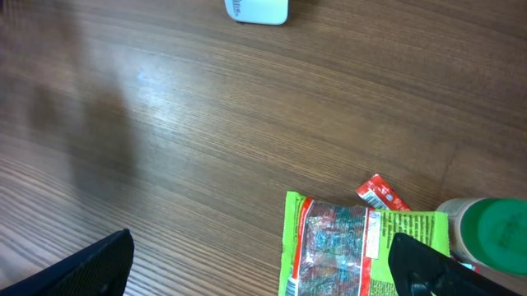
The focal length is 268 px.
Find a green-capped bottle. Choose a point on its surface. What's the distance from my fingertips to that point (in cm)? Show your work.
Where the fingertips would meet: at (260, 245), depth ~ 9.5 cm
Green-capped bottle: at (494, 234), depth ~ 23.6 cm
Ahead = object depth - fingertip depth = 23.6 - 9.5 = 14.1 cm
Right of the fingertips ~ 20.9 cm
Down from the fingertips ~ 4.3 cm
Total distance = sqrt(ahead**2 + right**2 + down**2) = sqrt(14.1**2 + 20.9**2 + 4.3**2) = 25.6 cm
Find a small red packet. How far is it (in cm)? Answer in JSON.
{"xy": [380, 195], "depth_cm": 31.8}
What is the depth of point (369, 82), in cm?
36.2
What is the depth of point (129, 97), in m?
0.399
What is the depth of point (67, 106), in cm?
40.7
